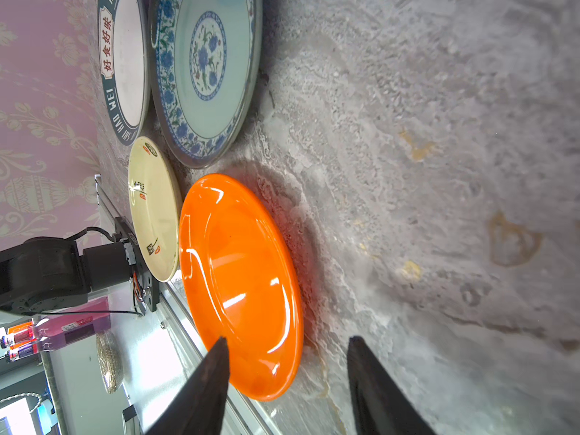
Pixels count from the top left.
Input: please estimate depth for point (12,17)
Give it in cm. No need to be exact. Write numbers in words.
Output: forty-two centimetres
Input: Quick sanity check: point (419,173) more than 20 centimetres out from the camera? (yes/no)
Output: no
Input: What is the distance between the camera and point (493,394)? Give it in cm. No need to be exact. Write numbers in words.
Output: nine centimetres
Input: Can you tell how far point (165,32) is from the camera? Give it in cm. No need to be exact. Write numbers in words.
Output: twenty centimetres
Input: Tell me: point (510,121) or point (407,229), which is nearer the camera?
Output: point (510,121)
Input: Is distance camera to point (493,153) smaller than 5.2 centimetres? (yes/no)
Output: no
